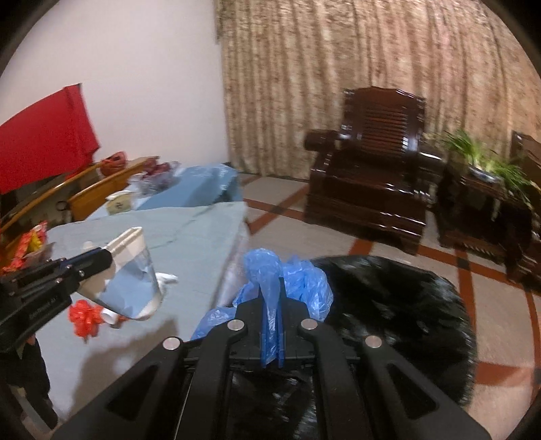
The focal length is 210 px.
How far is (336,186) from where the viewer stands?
118.3cm

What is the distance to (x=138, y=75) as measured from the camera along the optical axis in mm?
1250

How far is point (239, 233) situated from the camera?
44.0 cm

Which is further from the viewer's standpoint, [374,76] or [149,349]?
[374,76]

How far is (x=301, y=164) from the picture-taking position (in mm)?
2179

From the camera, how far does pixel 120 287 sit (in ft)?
0.47

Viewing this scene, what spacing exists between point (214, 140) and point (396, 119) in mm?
2028

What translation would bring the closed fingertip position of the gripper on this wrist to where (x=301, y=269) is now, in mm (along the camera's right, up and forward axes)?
(20, 10, 9)

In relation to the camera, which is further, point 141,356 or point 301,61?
point 301,61

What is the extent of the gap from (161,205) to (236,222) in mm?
380

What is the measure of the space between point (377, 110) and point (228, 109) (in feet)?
5.96

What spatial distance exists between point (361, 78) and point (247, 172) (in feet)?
5.86

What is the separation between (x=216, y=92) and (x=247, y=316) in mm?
2757

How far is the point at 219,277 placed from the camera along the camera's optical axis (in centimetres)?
30.8

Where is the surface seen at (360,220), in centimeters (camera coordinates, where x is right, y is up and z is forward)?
(54.4, 6.2, 117.2)

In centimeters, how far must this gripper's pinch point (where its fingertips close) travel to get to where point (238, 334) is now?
5.8

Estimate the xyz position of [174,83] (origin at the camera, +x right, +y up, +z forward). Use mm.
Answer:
(-1014, 1555, 1617)

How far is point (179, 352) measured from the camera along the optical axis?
0.06 meters

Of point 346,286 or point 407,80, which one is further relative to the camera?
point 407,80

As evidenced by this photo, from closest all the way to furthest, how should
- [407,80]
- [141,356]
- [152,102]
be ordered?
[141,356] → [407,80] → [152,102]

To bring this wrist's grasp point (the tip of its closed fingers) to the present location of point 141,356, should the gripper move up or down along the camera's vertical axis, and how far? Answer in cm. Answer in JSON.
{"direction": "down", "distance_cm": 13.8}

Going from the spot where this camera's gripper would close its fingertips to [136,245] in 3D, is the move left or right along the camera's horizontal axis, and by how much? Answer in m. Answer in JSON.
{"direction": "left", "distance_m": 0.124}

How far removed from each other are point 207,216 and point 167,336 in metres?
0.35

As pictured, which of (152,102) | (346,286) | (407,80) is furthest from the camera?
(152,102)

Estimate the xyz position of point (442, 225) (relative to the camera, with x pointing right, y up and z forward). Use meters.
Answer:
(1.204, 0.037, 1.089)

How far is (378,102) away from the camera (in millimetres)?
1271

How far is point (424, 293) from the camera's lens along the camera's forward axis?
0.22 m
